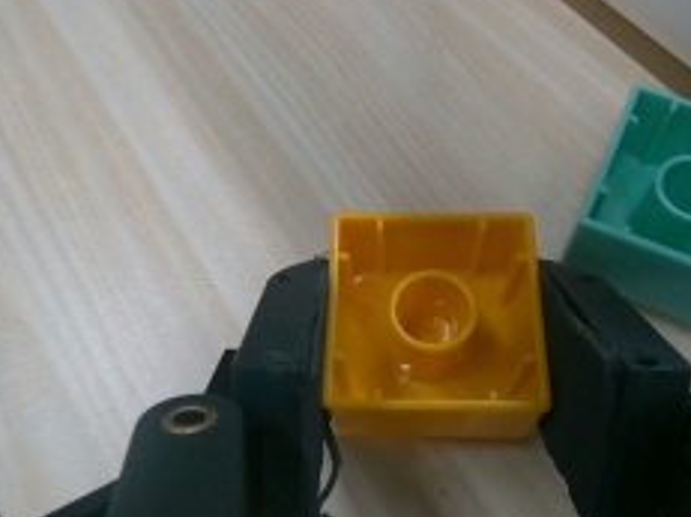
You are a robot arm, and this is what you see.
Q: Tell me the distance from the camera to the orange block at column 435, row 321.
[a] 16.5 centimeters [b] 9.9 centimeters
A: [b]
Q: Guess how far pixel column 7, row 354 is from the lens.
[a] 12.8 centimeters [b] 4.4 centimeters [c] 2.6 centimeters [d] 7.5 centimeters
A: [a]
Q: Estimate the distance from the camera to pixel column 154, row 219.
[a] 24.0 centimeters [b] 13.8 centimeters
A: [b]
Q: For this image, determine the depth of pixel column 483, row 201.
[a] 3.8 centimeters [b] 7.1 centimeters [c] 13.2 centimeters [d] 24.9 centimeters
A: [c]
Q: Between pixel column 210, row 79 and pixel column 115, row 413, what's closest to the camera?
[a] pixel column 115, row 413 [b] pixel column 210, row 79
A: [a]
Q: Roughly how far is pixel column 154, row 219 from the orange block at column 435, row 321 in the actual scene?
[a] 6.9 centimeters [b] 11.5 centimeters
A: [a]
Q: the depth at pixel column 249, row 255?
[a] 13.2 centimeters [b] 3.3 centimeters [c] 8.3 centimeters [d] 5.3 centimeters
A: [a]
